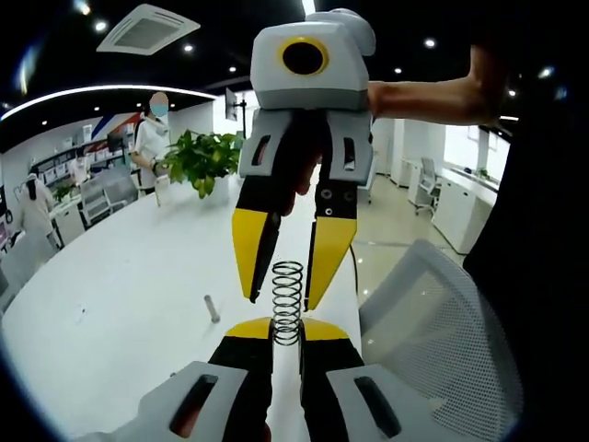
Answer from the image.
<question>Quick one: point [244, 157] or point [433, 142], which is farther out from the camera?
(A) point [244, 157] (B) point [433, 142]</question>
<answer>B</answer>
<question>How far apart are point [389, 188] and point [433, 142] in real space, point to point?
(A) 11.2 ft (B) 5.7 ft</question>
<answer>B</answer>
<question>What's the depth to point [409, 243]?
(A) 6.4 ft (B) 13.8 ft</question>
<answer>A</answer>
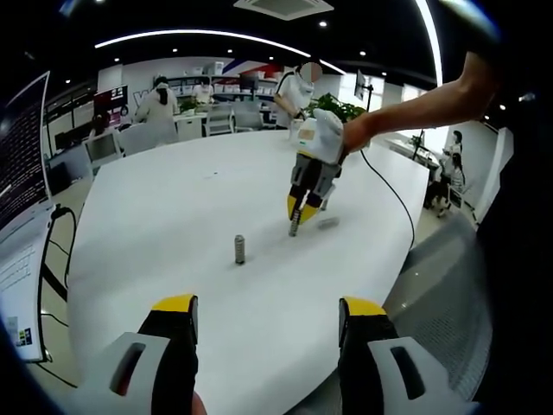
<question>Quick one: point [238, 178] or point [122, 233], which is farther out from the camera?
(A) point [238, 178] (B) point [122, 233]</question>
<answer>A</answer>
<question>How far apart are point [172, 233] and point [208, 197] in real space, point to point?
(A) 1.1 ft (B) 5.4 ft (C) 0.5 ft (D) 2.5 ft</question>
<answer>C</answer>
<question>What's the depth to point [296, 368]?
(A) 0.9 ft (B) 0.5 ft</question>
<answer>B</answer>
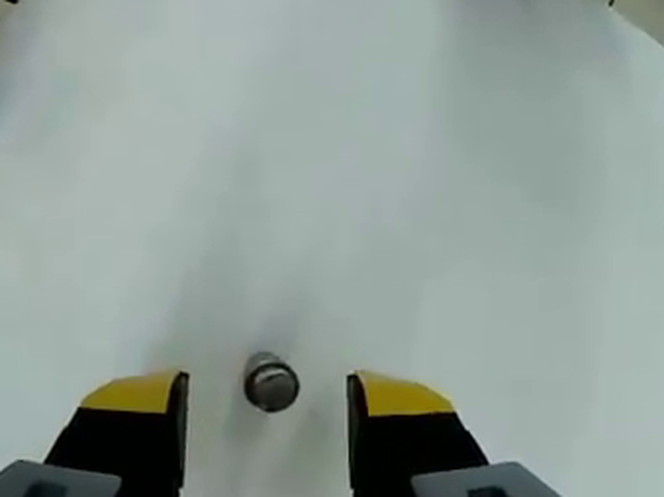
<question>Quick one: point [496, 169] or point [533, 42], which is farther out from the camera?
(A) point [533, 42] (B) point [496, 169]</question>
<answer>A</answer>
<question>How far apart are point [283, 488] and point [533, 42] in real space, point to point?
(A) 1.0 ft (B) 0.6 ft</question>
<answer>A</answer>
<question>What's the depth to point [384, 57]?
(A) 0.4 ft (B) 0.7 ft (C) 0.2 ft</question>
<answer>B</answer>
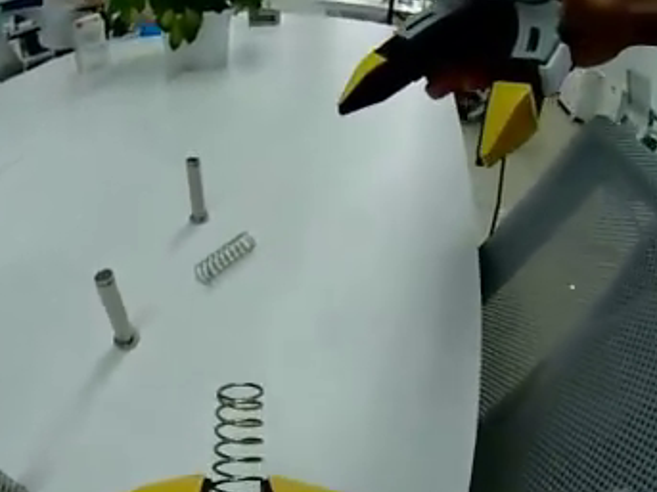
<question>Quick one: point [370, 41] or point [520, 150], which is farther out from the camera?
(A) point [370, 41] (B) point [520, 150]</question>
<answer>B</answer>
<question>How far apart are point [322, 280] and point [234, 173] in real space, point to point?
(A) 0.6 ft (B) 0.4 ft (C) 1.3 ft (D) 0.9 ft</question>
<answer>A</answer>
<question>What's the depth to point [234, 173]?
(A) 1.3 ft (B) 0.3 ft (C) 0.6 ft</question>
<answer>A</answer>
